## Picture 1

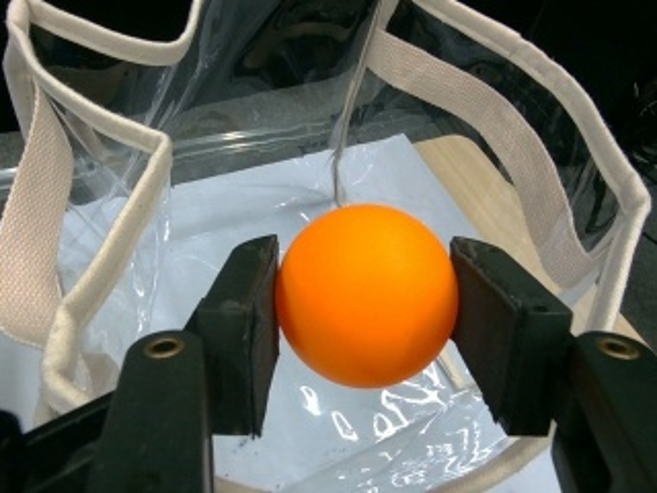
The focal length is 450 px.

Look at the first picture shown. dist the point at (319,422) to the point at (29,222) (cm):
20.8
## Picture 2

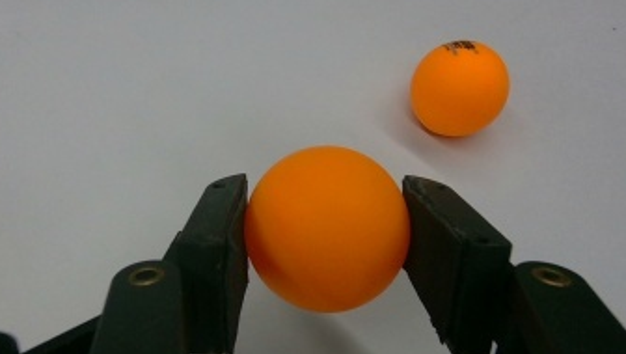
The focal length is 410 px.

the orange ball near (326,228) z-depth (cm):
7.2
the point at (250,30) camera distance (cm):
21.3
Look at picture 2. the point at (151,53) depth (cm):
19.9
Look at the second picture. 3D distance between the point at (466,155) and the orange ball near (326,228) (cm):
13.3
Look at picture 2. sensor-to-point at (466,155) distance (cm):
18.5
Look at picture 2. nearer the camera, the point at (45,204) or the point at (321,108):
point at (45,204)
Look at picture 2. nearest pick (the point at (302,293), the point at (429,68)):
point at (302,293)
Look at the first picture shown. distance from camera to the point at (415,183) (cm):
44.4
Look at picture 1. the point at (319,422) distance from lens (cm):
29.9
